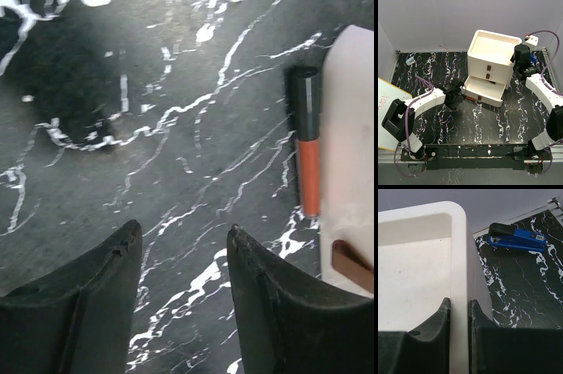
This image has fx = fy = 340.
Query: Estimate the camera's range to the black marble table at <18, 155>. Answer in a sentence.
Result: The camera sees the black marble table at <18, 155> at a depth of 15.6 centimeters.
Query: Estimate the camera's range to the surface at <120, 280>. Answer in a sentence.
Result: The camera sees the surface at <120, 280> at a depth of 10.4 centimeters.
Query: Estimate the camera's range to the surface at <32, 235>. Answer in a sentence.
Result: The camera sees the surface at <32, 235> at a depth of 18.3 centimeters.
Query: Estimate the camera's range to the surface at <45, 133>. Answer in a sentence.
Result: The camera sees the surface at <45, 133> at a depth of 15.4 centimeters.
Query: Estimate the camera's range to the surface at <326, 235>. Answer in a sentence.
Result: The camera sees the surface at <326, 235> at a depth of 24.9 centimeters.
